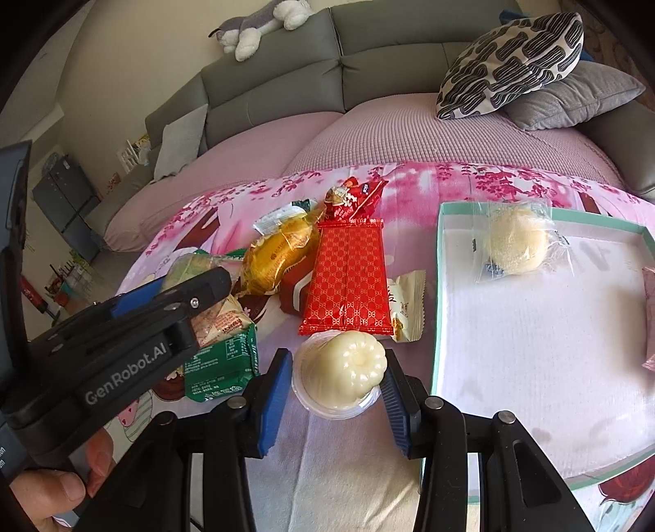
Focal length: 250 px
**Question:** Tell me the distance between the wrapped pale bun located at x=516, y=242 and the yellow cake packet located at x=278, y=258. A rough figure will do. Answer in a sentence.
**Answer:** The 3D distance between the wrapped pale bun located at x=516, y=242 and the yellow cake packet located at x=278, y=258 comes to 8 inches.

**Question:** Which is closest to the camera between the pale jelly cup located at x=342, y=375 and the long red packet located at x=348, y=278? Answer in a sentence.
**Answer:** In the comparison between the pale jelly cup located at x=342, y=375 and the long red packet located at x=348, y=278, the closer to the camera is the pale jelly cup.

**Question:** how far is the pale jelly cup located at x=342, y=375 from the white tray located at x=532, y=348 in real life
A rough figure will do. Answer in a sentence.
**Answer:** The distance separating the white tray located at x=532, y=348 and the pale jelly cup located at x=342, y=375 is roughly 6 inches.

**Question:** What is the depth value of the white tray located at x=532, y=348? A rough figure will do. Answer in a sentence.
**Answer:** The white tray located at x=532, y=348 lies at roughly 5 inches from the camera.

